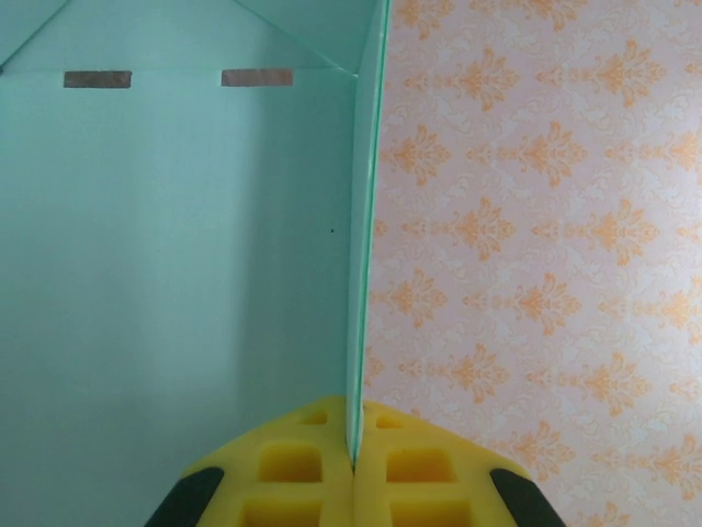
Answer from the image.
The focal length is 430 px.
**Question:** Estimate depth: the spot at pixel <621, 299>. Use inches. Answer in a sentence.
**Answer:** The spot at pixel <621, 299> appears at a camera distance of 15.5 in.

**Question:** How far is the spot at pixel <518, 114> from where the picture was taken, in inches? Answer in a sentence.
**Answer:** From the lens, the spot at pixel <518, 114> is about 16.0 in away.

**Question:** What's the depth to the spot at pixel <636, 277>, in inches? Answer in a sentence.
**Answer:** The distance between the lens and the spot at pixel <636, 277> is 15.3 in.

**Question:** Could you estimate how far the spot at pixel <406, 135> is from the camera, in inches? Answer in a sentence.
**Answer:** The distance between the lens and the spot at pixel <406, 135> is 16.8 in.

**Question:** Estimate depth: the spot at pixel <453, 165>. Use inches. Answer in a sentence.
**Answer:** The distance between the camera and the spot at pixel <453, 165> comes out to 16.5 in.

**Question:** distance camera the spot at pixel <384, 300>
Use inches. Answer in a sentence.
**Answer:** The range from the camera to the spot at pixel <384, 300> is 17.3 in.

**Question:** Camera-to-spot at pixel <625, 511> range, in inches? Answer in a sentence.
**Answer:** Measured from the camera, the spot at pixel <625, 511> is 15.7 in away.

